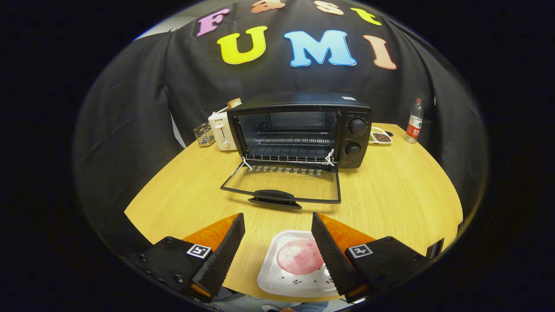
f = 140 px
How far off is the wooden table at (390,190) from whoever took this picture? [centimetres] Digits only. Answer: 24.8
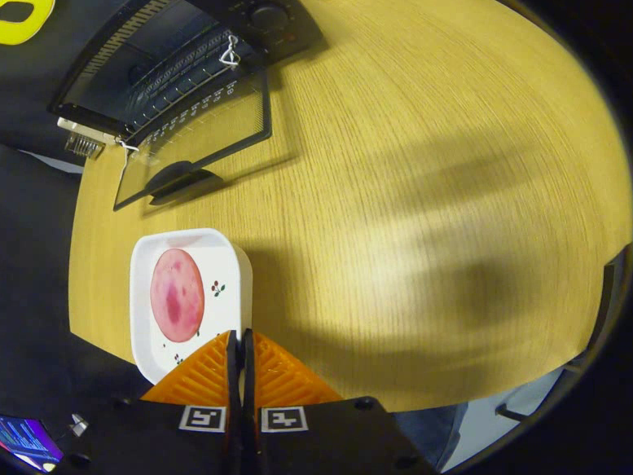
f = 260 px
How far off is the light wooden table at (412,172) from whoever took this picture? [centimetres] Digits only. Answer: 17.6
